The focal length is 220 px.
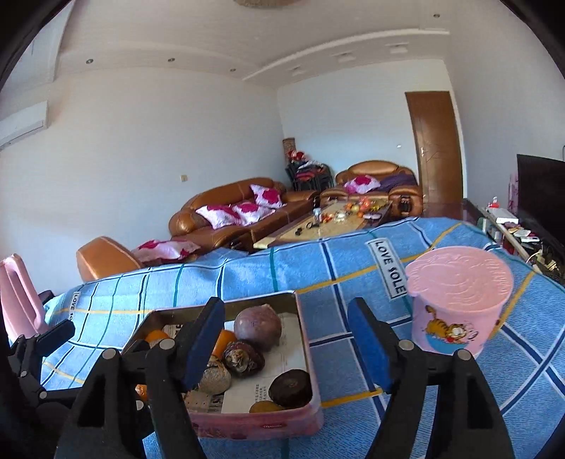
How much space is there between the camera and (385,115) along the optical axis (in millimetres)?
3137

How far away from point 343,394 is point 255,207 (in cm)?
256.3

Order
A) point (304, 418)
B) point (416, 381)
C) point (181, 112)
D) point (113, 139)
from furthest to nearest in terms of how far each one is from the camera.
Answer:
1. point (181, 112)
2. point (113, 139)
3. point (304, 418)
4. point (416, 381)

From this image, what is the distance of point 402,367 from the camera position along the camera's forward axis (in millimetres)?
63

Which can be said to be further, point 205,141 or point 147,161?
point 205,141

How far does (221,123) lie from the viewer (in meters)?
2.913

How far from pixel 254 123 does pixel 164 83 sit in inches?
73.36

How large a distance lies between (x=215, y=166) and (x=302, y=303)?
3.060m

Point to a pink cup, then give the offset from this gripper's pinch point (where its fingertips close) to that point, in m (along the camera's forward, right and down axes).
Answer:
[456,300], offset (-0.014, 0.121, 0.004)

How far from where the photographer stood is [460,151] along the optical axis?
266.7 centimetres

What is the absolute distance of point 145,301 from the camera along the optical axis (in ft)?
0.972

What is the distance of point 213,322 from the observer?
0.097m

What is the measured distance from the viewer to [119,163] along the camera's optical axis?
5.765 feet

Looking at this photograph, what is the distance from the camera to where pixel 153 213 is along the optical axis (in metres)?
2.188

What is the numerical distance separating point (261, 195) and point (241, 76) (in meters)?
2.390

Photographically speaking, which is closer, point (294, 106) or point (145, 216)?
point (145, 216)

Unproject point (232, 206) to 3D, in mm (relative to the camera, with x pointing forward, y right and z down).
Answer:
(2616, -651, -461)

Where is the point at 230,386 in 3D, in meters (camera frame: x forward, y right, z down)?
(0.172, -0.053, 0.138)
